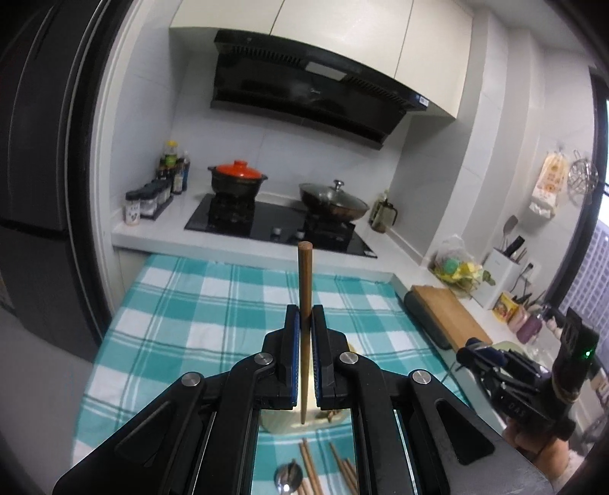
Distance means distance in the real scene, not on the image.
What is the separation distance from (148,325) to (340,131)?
1.119 metres

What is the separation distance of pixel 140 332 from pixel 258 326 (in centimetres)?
27.8

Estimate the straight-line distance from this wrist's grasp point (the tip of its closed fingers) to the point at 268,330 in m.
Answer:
0.431

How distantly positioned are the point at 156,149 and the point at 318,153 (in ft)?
2.607

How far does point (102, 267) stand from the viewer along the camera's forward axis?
1.802 feet

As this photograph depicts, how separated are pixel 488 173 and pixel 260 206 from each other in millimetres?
1117

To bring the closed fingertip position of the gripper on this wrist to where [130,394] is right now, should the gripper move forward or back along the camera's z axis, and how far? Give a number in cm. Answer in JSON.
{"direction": "forward", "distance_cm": 14.0}

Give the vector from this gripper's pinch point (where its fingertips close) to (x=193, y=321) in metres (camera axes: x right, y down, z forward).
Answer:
(-0.247, 0.123, 0.348)

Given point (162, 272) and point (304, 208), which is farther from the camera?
point (304, 208)

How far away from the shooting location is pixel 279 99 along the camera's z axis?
854 mm

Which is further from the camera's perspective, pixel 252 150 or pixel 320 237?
pixel 252 150

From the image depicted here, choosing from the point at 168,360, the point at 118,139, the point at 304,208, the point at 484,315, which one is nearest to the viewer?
the point at 168,360

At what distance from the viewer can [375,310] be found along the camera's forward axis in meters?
0.706

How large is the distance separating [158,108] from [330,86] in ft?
2.348

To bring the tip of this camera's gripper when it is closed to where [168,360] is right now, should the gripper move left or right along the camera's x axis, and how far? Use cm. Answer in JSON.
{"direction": "left", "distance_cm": 26.1}

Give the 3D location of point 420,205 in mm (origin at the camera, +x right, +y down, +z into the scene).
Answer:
(578, -233, 1041)

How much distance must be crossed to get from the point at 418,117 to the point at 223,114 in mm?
1044

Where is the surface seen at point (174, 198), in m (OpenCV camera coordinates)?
(-0.577, -0.243, 0.927)

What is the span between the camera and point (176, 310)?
490 mm

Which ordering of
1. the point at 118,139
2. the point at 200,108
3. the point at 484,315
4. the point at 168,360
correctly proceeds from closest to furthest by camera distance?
1. the point at 168,360
2. the point at 118,139
3. the point at 484,315
4. the point at 200,108

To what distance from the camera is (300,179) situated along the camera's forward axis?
1.197m

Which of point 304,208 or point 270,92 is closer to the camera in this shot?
point 270,92

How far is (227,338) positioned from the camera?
470 millimetres

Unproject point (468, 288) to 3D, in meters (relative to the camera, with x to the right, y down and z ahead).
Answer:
(0.719, 0.157, 0.826)

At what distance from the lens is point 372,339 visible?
58.7 cm

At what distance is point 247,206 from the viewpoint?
915mm

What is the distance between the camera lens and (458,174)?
799 mm
